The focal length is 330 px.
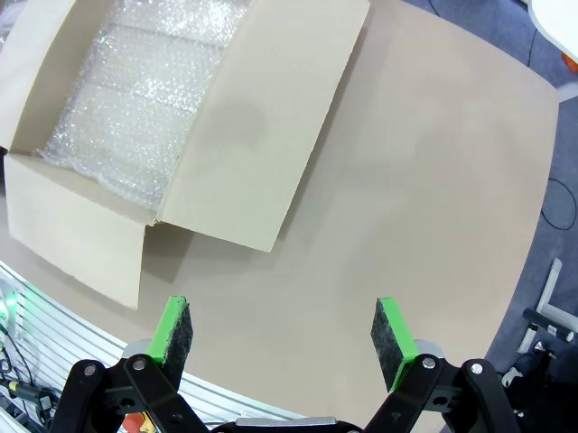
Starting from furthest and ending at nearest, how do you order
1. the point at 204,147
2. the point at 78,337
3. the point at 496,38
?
the point at 496,38
the point at 78,337
the point at 204,147

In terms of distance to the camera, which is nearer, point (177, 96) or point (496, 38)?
point (177, 96)

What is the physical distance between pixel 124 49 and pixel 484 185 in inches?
21.20

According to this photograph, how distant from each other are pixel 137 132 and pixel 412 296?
418 millimetres

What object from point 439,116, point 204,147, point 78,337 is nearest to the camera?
point 204,147

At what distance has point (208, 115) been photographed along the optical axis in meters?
0.304

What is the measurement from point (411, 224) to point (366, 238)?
0.198ft

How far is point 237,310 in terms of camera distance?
15.89 inches

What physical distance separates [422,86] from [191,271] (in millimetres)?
383

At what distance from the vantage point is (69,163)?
0.397 meters

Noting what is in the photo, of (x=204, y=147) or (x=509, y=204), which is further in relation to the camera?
(x=509, y=204)

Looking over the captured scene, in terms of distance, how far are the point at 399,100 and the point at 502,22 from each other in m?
1.447

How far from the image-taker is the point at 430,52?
37.0 centimetres

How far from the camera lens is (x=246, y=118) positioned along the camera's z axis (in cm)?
32.0

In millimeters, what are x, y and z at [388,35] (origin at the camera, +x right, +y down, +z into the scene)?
(132, -249, 372)

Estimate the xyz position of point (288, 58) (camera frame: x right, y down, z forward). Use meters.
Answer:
(-0.001, -0.178, 0.323)

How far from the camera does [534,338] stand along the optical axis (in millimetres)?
1232

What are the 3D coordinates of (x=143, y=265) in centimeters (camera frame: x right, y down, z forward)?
(-19.6, 5.7, 40.6)

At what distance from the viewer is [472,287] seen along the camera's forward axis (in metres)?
0.387

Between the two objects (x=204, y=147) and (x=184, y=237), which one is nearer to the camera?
(x=204, y=147)

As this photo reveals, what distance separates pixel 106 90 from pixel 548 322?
171.6 cm

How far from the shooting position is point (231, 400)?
0.582 metres

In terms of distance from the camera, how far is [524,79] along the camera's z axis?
36.3cm
